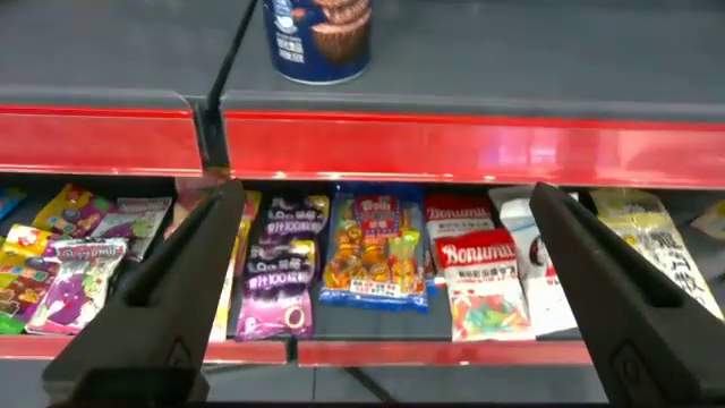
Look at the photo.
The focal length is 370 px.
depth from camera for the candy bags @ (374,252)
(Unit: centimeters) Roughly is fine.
56 cm.

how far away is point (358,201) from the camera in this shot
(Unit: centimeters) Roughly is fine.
61 cm.

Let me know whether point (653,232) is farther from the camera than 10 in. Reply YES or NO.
YES.

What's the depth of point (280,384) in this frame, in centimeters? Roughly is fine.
77 cm.

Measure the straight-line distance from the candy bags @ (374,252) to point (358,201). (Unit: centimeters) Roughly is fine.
10 cm.

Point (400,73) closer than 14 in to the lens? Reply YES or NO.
YES.

